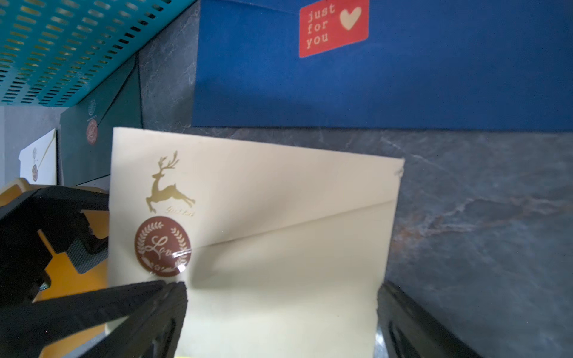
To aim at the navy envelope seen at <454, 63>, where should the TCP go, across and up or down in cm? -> 7.2 to the right; 9.0 up
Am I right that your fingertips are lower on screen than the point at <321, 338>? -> no
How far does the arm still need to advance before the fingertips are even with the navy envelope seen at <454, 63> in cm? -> 3.3
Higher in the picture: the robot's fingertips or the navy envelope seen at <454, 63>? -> the navy envelope seen at <454, 63>
